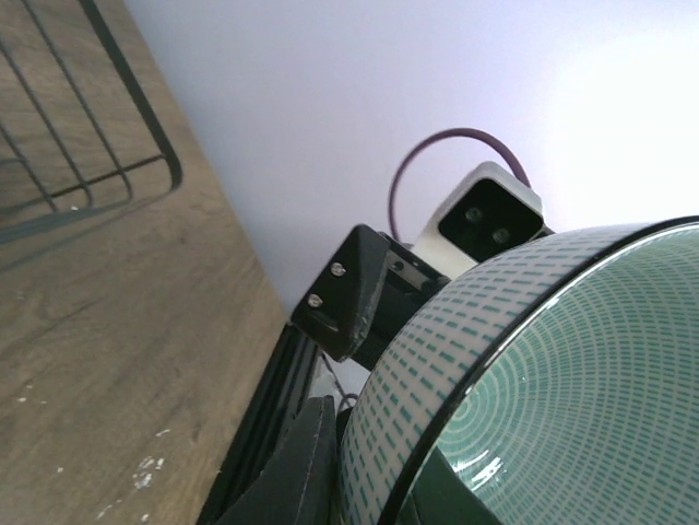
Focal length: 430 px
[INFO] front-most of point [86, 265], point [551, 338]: Point [551, 338].
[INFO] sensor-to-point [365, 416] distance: 8 cm.
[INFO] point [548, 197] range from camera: 64 cm.
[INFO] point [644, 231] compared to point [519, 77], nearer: Point [644, 231].
